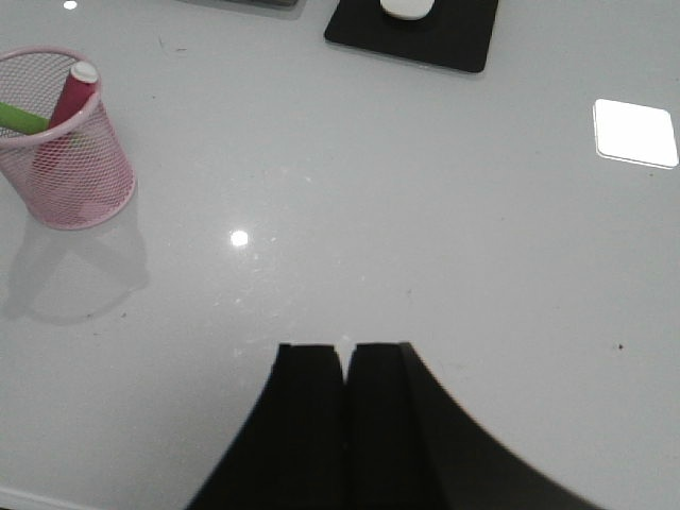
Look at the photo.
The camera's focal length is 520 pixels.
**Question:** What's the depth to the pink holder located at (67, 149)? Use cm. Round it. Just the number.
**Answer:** 34

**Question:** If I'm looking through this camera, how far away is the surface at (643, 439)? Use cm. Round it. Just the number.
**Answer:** 33

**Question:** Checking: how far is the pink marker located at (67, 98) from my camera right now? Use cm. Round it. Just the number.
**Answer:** 33

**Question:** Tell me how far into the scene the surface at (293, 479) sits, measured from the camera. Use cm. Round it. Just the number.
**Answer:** 7

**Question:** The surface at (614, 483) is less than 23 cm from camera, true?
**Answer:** nope

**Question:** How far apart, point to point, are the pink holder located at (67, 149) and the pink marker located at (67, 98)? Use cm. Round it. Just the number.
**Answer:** 3

